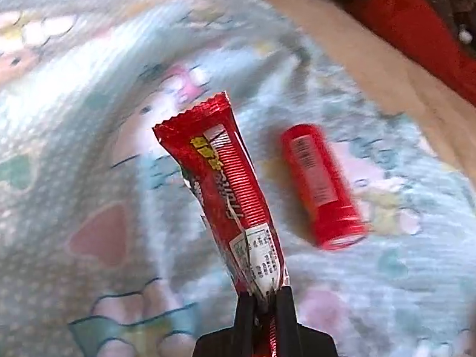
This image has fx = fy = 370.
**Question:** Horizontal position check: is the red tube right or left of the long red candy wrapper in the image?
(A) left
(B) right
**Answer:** B

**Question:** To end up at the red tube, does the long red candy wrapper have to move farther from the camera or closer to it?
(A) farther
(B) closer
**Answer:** A

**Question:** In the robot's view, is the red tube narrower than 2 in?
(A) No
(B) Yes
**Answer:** B

